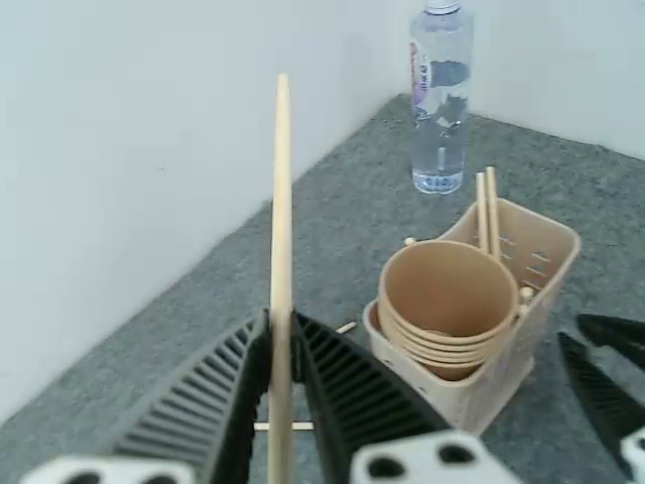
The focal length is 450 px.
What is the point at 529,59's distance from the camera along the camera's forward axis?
614 millimetres

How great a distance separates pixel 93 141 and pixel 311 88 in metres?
0.289

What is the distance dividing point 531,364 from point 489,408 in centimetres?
6.8

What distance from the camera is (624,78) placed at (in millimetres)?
547

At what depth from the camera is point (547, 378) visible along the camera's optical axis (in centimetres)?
38.2

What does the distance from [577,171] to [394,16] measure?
344 mm

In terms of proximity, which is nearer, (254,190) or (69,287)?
(69,287)

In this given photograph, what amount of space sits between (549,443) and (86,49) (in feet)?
1.690

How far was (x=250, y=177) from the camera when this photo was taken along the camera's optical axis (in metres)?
0.600

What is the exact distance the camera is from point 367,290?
0.464m

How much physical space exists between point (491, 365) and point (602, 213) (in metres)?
0.301

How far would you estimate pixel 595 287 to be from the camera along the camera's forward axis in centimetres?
43.0

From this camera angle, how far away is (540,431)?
0.356 meters

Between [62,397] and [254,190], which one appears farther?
[254,190]

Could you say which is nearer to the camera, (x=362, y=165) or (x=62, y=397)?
(x=62, y=397)

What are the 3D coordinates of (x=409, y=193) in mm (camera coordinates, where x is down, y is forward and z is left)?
(-61, 549, -108)

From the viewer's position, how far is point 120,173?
1.594ft

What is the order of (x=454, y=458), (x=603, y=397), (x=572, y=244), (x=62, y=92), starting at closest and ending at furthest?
(x=454, y=458) → (x=603, y=397) → (x=572, y=244) → (x=62, y=92)

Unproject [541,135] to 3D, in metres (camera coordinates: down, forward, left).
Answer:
(-0.140, 0.591, -0.286)

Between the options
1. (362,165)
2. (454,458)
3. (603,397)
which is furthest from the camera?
(362,165)

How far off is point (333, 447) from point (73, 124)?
0.452 metres

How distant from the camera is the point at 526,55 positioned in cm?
61.4

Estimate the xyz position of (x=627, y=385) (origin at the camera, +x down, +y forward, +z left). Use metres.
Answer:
(0.116, 0.372, -0.251)
